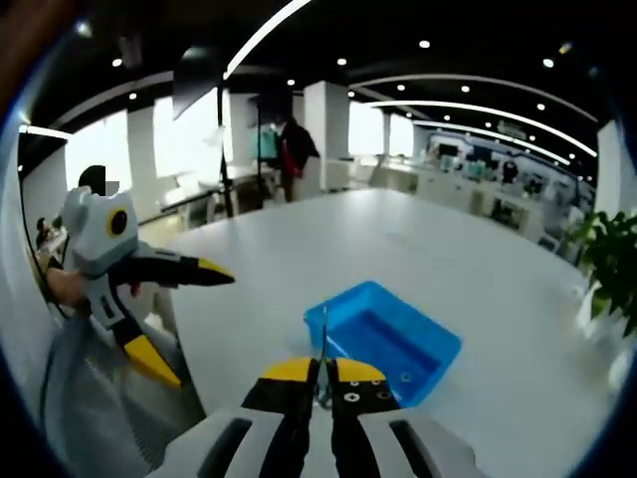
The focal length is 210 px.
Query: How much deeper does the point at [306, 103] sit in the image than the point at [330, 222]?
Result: 2.83 m.
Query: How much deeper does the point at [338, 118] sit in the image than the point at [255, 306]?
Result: 3.12 m.
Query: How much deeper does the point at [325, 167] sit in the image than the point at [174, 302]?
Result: 3.39 m.
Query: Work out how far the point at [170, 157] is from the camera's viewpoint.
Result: 2.82 m.
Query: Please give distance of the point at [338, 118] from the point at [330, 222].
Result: 3.78 m.
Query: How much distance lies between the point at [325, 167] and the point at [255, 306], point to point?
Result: 3.80 m.
